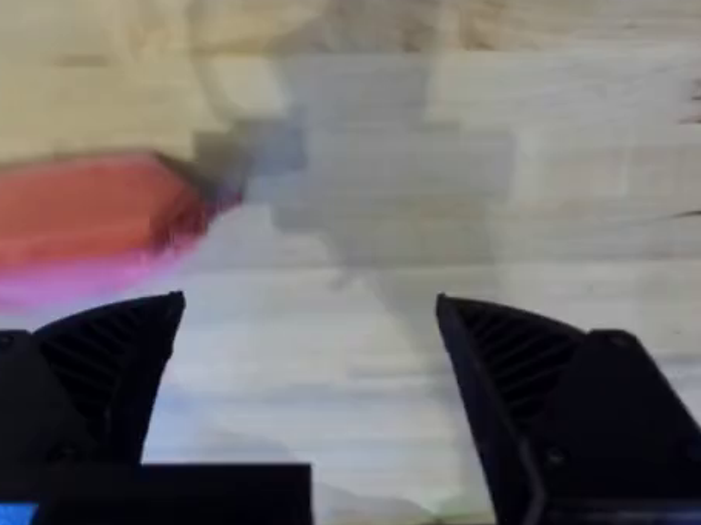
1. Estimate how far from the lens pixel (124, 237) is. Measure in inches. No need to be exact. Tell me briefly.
The range from the camera to pixel (124, 237) is 11 in.
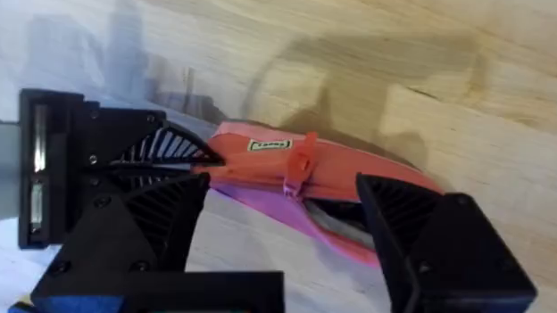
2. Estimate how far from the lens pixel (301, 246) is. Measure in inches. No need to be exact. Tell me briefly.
The range from the camera to pixel (301, 246) is 14 in.
